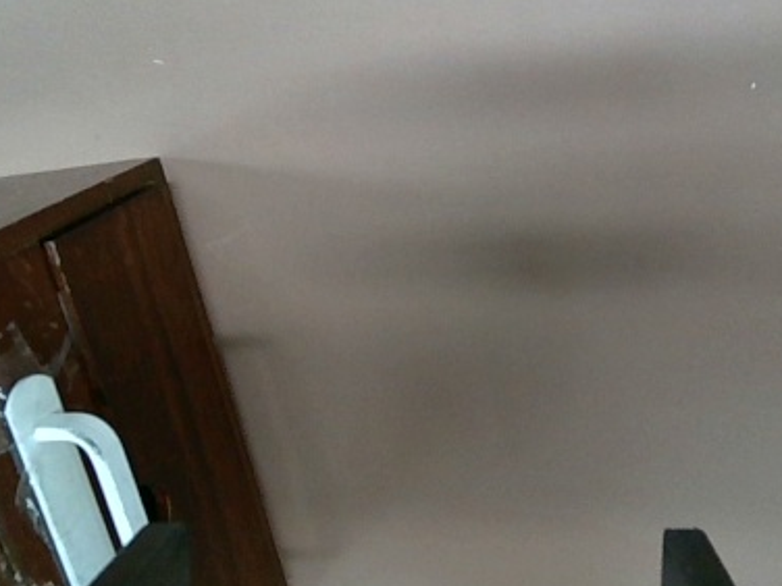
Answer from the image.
TCP lateral offset to the white loop handle at (90, 518) (centimeters; count right as positive):
-17.1
the white loop handle at (90, 518) up/down from approach axis (gripper frame) (centimeters; use signs: + is up):
-11.4
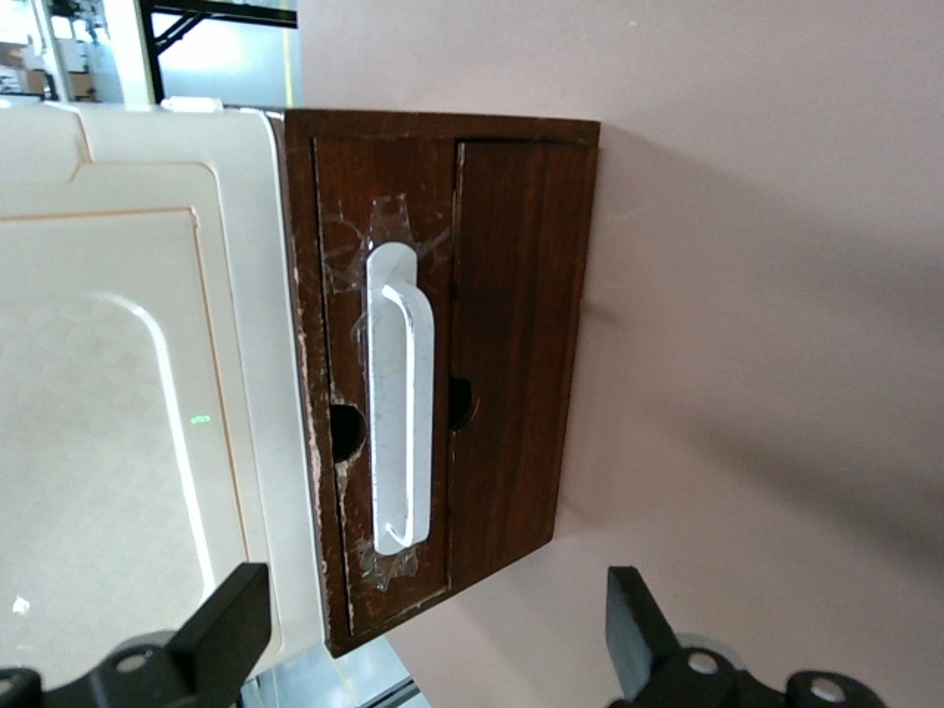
TCP lateral offset to the white handle (centimeters; use signs: + is right):
-3.1
the drawer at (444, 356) up/down from approach axis (gripper frame) (centimeters; count up as positive):
2.3
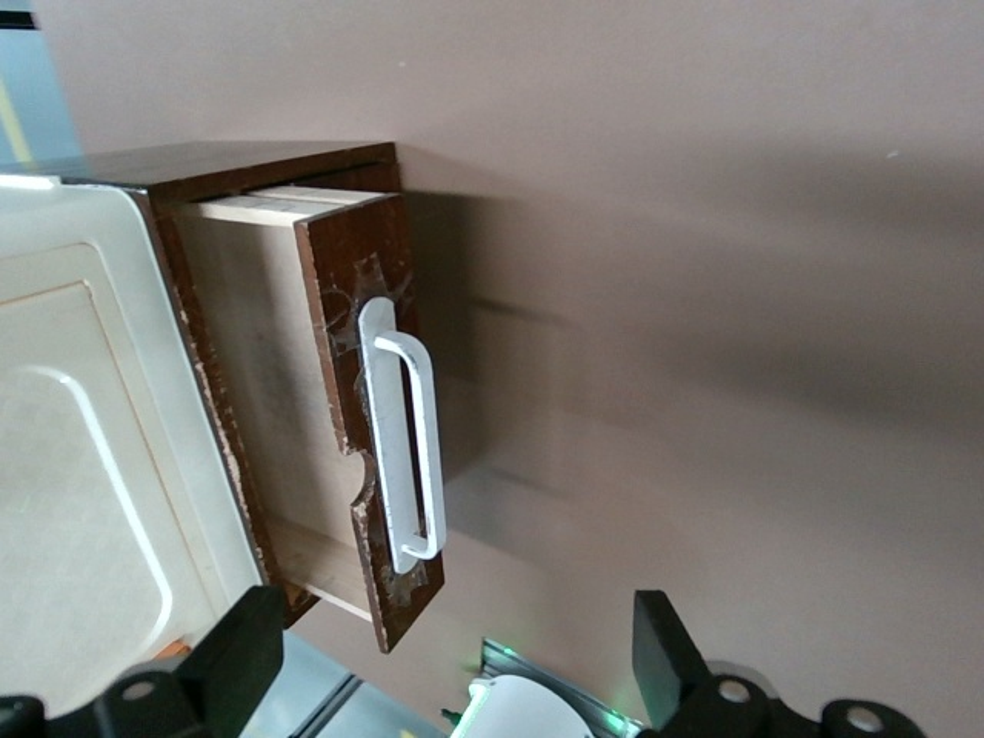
TCP lateral offset to the white loop handle (centimeters; count right as positive):
-4.8
